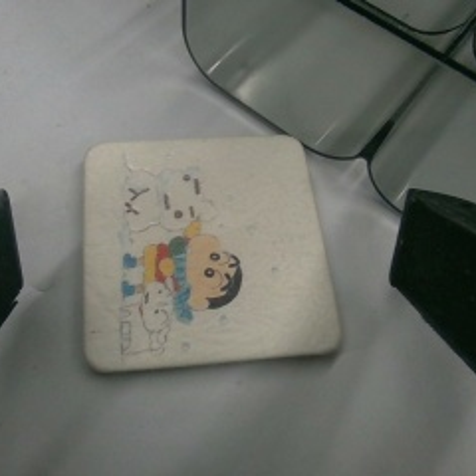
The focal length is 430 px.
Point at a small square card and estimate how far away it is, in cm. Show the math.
Pixel: (209, 290)
Edges: (84, 258), (324, 248)
Size in pixels = sqrt((324 - 84)^2 + (258 - 248)^2) = 240 px
True size: about 5.9 cm
Depth = focal length * true size / size in pixels = 430 * 5.9 / 240 = 10.6 cm
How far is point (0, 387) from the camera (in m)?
0.095
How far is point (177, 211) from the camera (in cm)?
10.8
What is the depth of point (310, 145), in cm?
12.1
